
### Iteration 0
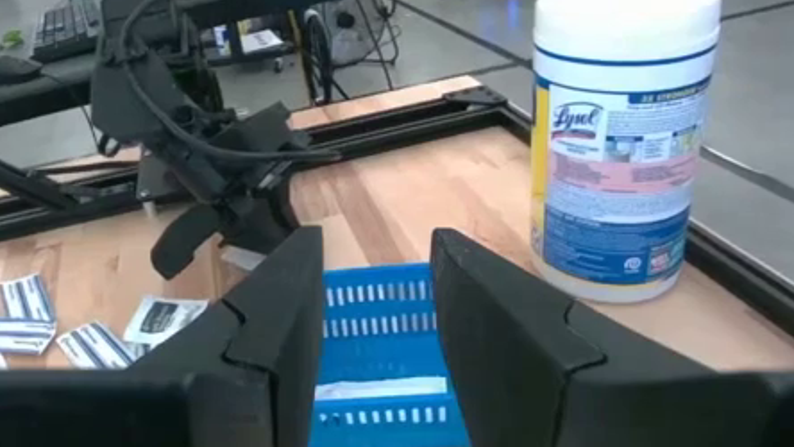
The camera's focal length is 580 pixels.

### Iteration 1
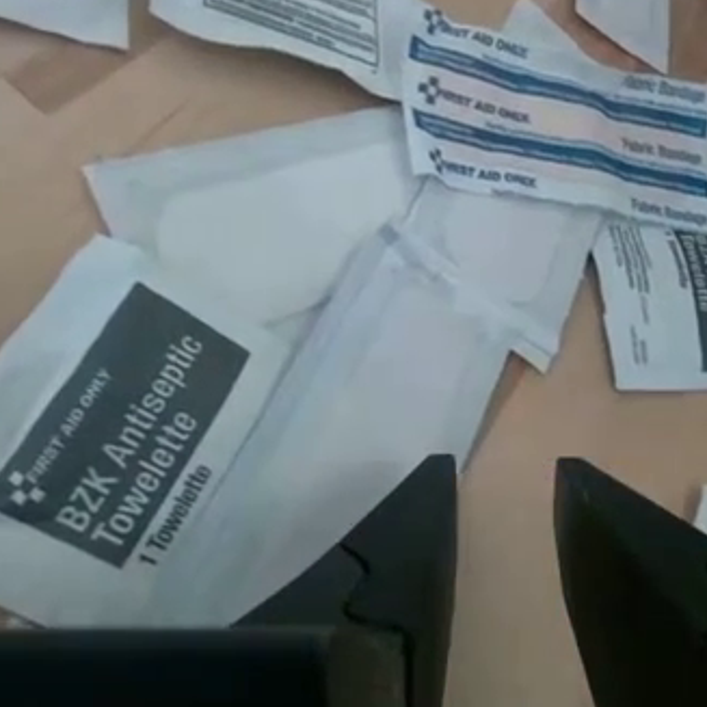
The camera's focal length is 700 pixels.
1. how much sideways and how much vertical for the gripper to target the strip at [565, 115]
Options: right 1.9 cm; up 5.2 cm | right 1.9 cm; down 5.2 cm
right 1.9 cm; up 5.2 cm

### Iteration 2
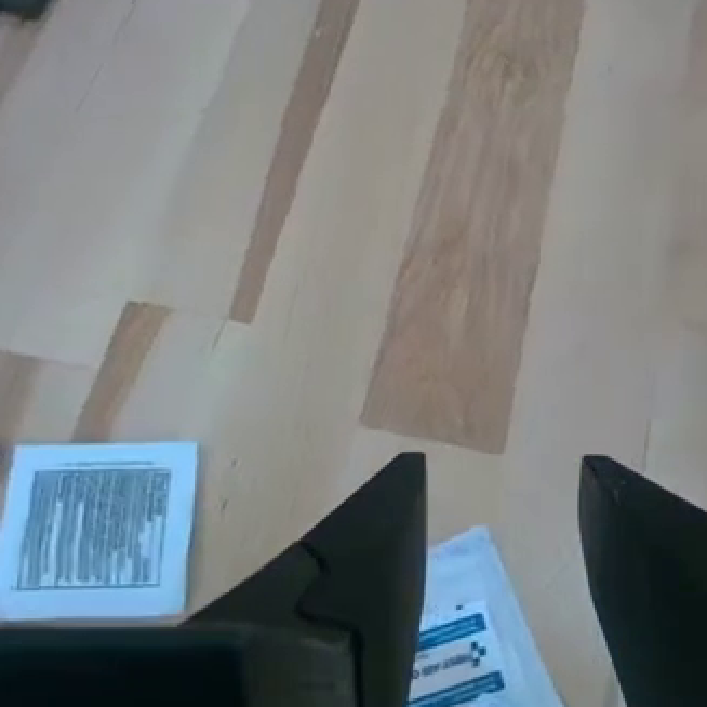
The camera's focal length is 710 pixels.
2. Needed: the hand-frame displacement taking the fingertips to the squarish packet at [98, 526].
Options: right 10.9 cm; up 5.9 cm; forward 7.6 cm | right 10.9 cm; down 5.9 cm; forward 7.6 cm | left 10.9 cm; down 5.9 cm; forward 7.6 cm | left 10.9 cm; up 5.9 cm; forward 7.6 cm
left 10.9 cm; down 5.9 cm; forward 7.6 cm

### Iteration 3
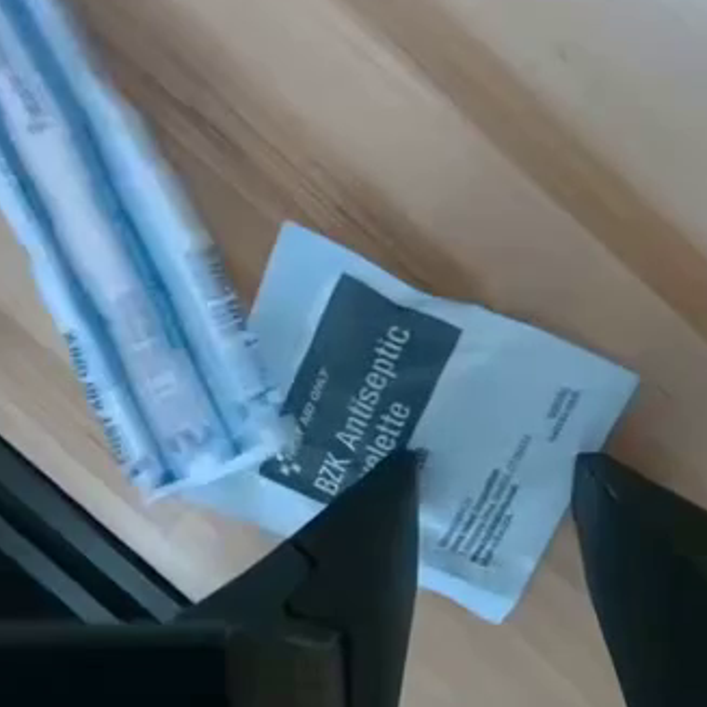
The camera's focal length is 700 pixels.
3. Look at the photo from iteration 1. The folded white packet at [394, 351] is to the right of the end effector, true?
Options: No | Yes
No

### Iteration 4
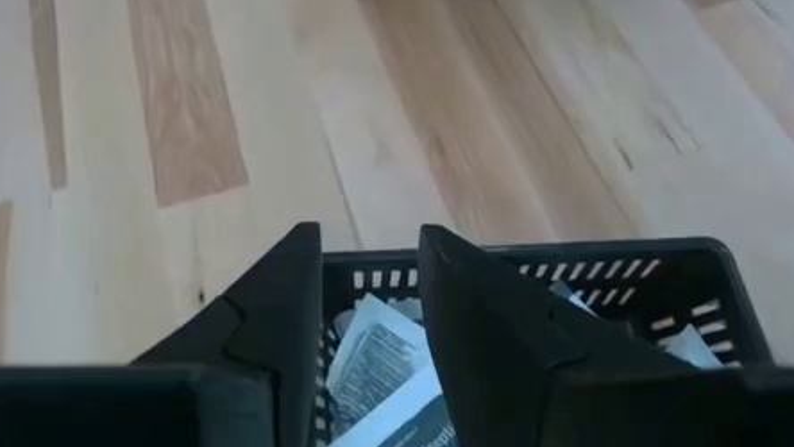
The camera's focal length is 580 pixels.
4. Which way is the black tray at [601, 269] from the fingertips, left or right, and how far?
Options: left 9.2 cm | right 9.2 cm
right 9.2 cm
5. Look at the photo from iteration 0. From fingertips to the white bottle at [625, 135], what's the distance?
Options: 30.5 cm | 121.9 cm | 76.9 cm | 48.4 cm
30.5 cm
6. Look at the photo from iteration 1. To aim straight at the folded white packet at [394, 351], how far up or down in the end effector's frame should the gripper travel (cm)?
up 1.3 cm
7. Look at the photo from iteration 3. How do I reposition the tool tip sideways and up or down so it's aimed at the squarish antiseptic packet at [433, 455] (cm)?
left 1.1 cm; up 0.6 cm
